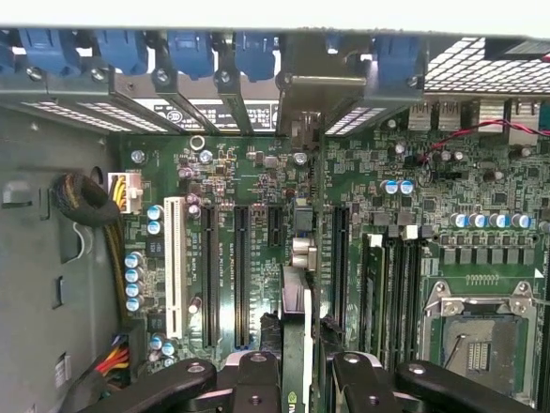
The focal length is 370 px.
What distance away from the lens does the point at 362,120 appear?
0.167m

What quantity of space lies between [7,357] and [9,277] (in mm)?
31

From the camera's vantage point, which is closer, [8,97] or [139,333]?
[8,97]

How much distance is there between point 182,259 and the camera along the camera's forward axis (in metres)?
0.226

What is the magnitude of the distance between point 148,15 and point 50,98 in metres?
0.067

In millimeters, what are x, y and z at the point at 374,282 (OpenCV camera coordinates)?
(63, 48, 234)

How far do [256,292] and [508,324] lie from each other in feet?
0.549

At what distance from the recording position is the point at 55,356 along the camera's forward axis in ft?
0.568

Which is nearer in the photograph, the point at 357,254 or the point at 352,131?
the point at 352,131

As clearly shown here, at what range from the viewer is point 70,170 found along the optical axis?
0.185 metres

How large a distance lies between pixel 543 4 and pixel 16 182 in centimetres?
17.8

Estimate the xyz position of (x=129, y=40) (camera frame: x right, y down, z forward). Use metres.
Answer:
(-0.041, -0.047, 0.106)

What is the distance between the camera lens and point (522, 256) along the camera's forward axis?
0.763 ft

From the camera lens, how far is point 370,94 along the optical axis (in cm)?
12.2

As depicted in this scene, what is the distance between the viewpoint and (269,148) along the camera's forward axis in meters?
0.230

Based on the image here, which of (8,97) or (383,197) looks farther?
(383,197)

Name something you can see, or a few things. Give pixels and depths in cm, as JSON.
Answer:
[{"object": "thin dark green-grey gpu card", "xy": [297, 332], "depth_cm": 13.6}, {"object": "empty silver processor socket", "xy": [479, 336], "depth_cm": 23.8}, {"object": "green motherboard", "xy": [263, 173], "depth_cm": 23.1}]

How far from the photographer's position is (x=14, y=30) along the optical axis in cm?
11.0
